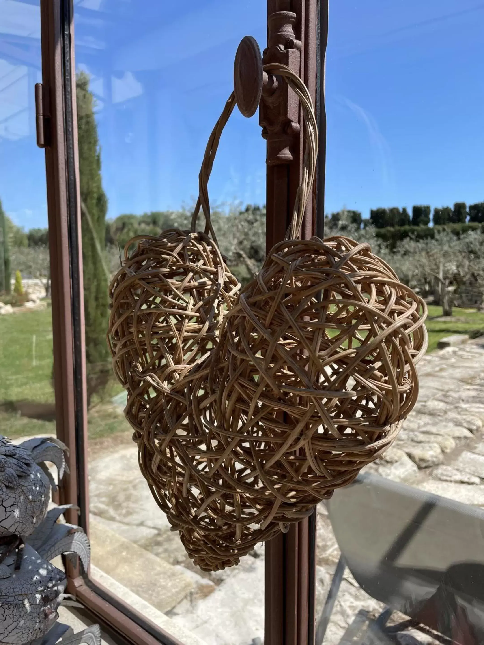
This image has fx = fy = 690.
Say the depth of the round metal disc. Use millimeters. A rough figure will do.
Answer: ~472 mm
